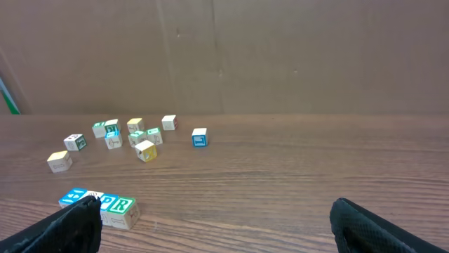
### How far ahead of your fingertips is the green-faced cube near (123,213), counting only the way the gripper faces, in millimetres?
156 mm

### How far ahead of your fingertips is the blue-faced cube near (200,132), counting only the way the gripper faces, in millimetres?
371 mm

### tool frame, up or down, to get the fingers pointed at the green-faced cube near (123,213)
down

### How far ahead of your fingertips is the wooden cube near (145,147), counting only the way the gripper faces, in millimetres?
326 mm

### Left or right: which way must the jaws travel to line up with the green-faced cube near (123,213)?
left

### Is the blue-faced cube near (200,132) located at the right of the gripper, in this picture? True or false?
false

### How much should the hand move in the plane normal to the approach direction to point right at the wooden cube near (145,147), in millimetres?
left by 157 mm and down by 160 mm

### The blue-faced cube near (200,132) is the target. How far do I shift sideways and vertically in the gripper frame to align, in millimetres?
left by 51 mm and down by 148 mm

